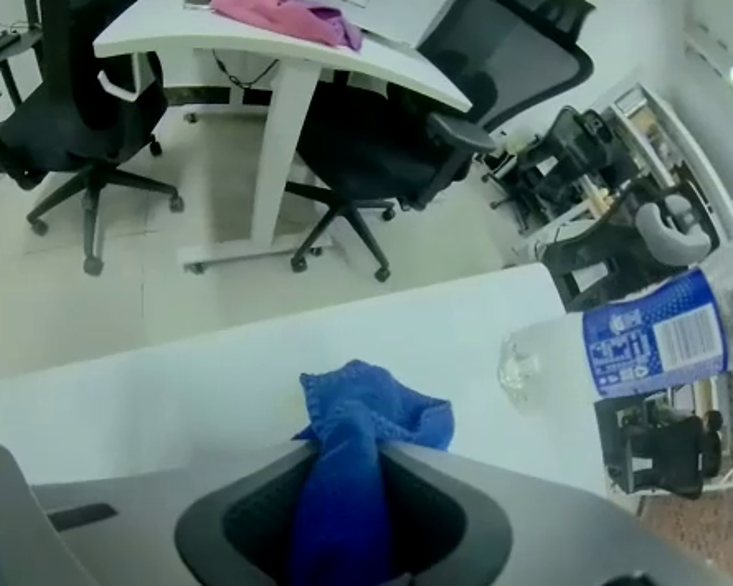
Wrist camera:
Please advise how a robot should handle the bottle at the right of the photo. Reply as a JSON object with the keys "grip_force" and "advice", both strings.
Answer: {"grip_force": "gentle", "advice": "Close the gripper around the body without squeezing hard, as the thin wall may dent."}
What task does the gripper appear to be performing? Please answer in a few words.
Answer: Handling a blue cloth
does the tabletop at pixel (152, 390) exceed 5 in in distance from the camera
Write 1 for yes and 0 for no.
Answer: 0
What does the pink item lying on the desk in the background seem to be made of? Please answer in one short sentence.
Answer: It seems to be made of soft fabric.
The surface at (494, 329) vs the surface at (159, 461): how much deeper into the scene is the first?
Answer: ~4.7 in
Which is nearer to us in this shot, the surface at (251, 317) or the bunched blue cloth at pixel (375, 418)?
Answer: The bunched blue cloth at pixel (375, 418)
What's the distance to the surface at (136, 200) from the camera position?
Answer: ~30.1 in
